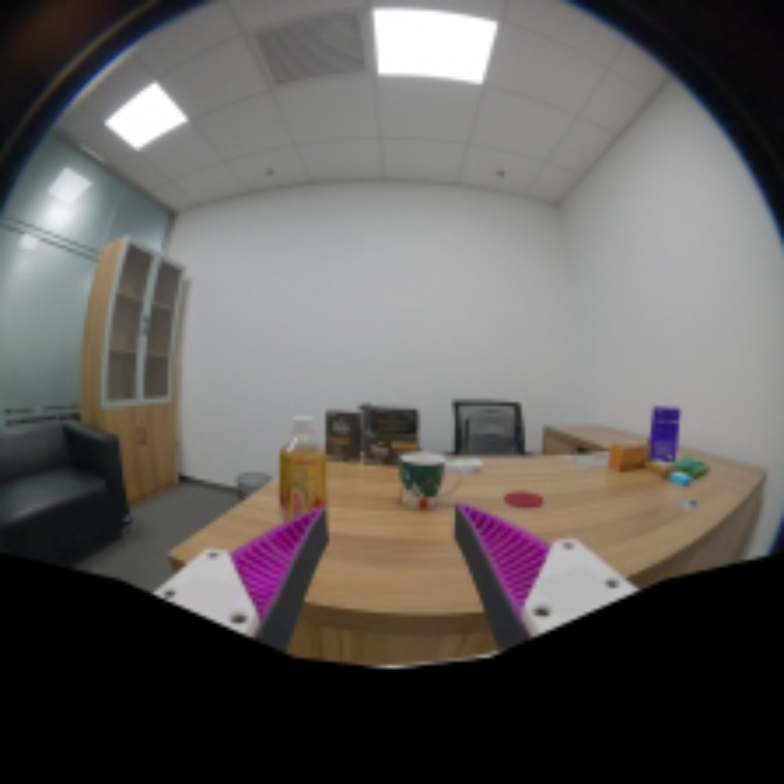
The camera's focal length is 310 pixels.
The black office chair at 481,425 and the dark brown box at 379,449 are 96.2 centimetres apart.
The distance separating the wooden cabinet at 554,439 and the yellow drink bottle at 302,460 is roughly 158.4 centimetres.
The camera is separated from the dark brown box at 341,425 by 86.2 centimetres.
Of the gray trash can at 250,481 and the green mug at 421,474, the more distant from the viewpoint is the gray trash can.
